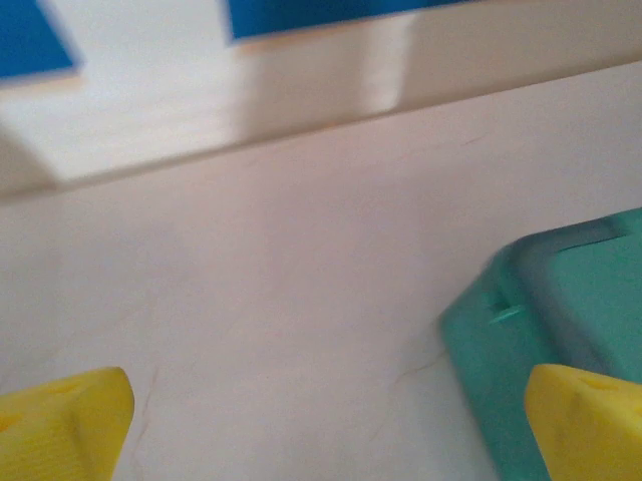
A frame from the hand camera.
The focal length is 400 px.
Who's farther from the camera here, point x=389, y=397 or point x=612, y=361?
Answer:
Point x=389, y=397.
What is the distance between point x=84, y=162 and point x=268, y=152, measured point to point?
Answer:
7.6 inches.
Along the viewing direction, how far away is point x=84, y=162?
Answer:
16.2 inches.
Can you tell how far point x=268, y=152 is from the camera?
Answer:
17.9 inches.
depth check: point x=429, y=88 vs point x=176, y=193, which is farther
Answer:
Point x=429, y=88.
